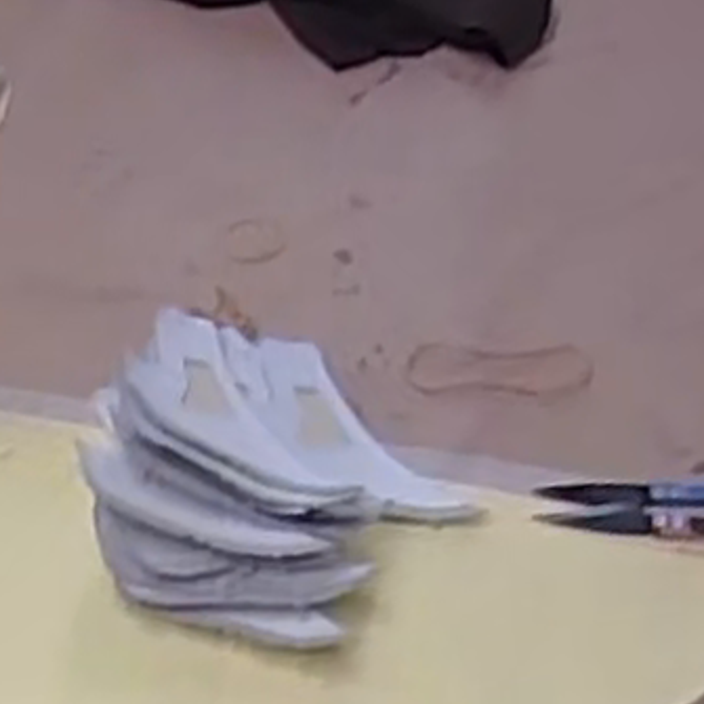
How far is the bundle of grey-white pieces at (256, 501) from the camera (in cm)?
49.7
